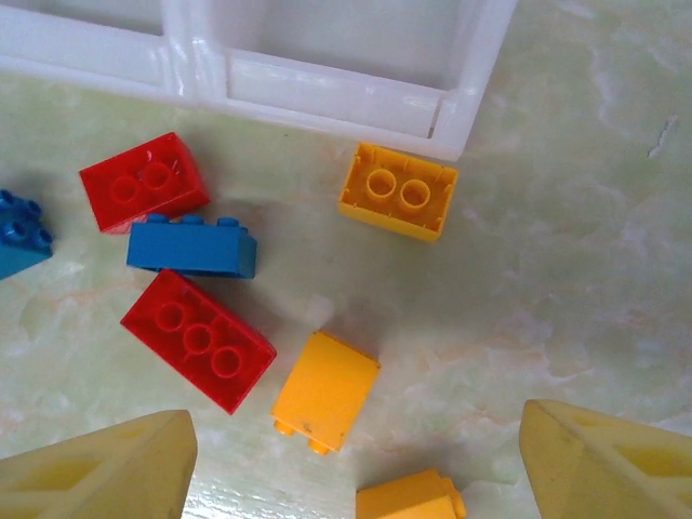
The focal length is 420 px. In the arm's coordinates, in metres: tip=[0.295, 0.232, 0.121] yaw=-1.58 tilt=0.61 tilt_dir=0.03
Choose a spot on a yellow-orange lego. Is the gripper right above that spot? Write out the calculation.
Yellow-orange lego: at (320, 400)
Going straight down, the gripper lands at: (362, 384)
Offset right in the image ≈ -0.018 m
Offset up in the image ≈ -0.006 m
Image right, in the arm's axes = (cos(yaw), sin(yaw)) = (cos(-1.58), sin(-1.58)) = (-0.009, -1.000)
Image up, in the arm's axes = (-sin(yaw), cos(yaw)) = (1.000, -0.009)
Move = offset right × image right + offset up × image up = -0.018 × (-0.009, -1.000) + (-0.006) × (1.000, -0.009) = (-0.006, 0.018) m
New position = tip + move = (0.295, 0.232) + (-0.006, 0.018) = (0.289, 0.250) m
Length of the move = √((-0.006)² + 0.018²) = 0.019 m
Lined up (within 0.02 m)? 0.019 < 0.02, so yes
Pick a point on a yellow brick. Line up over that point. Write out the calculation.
Yellow brick: at (424, 494)
Going straight down, the gripper lands at: (362, 384)
Offset right in the image ≈ 0.023 m
Offset up in the image ≈ -0.045 m
Image right, in the arm's axes = (cos(yaw), sin(yaw)) = (cos(-1.58), sin(-1.58)) = (-0.009, -1.000)
Image up, in the arm's axes = (-sin(yaw), cos(yaw)) = (1.000, -0.009)
Move = offset right × image right + offset up × image up = 0.023 × (-0.009, -1.000) + (-0.045) × (1.000, -0.009) = (-0.045, -0.023) m
New position = tip + move = (0.295, 0.232) + (-0.045, -0.023) = (0.250, 0.209) m
Length of the move = √((-0.045)² + (-0.023)²) = 0.051 m
Already lined up (within 0.02 m)? 0.051 ≥ 0.02, so no
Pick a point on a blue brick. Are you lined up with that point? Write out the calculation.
Blue brick: at (190, 248)
Going straight down, the gripper lands at: (362, 384)
Offset right in the image ≈ -0.072 m
Offset up in the image ≈ 0.057 m
Image right, in the arm's axes = (cos(yaw), sin(yaw)) = (cos(-1.58), sin(-1.58)) = (-0.009, -1.000)
Image up, in the arm's axes = (-sin(yaw), cos(yaw)) = (1.000, -0.009)
Move = offset right × image right + offset up × image up = -0.072 × (-0.009, -1.000) + 0.057 × (1.000, -0.009) = (0.058, 0.071) m
New position = tip + move = (0.295, 0.232) + (0.058, 0.071) = (0.353, 0.303) m
Length of the move = √(0.058² + 0.071²) = 0.092 m
Lined up (within 0.02 m)? 0.092 ≥ 0.02, so no
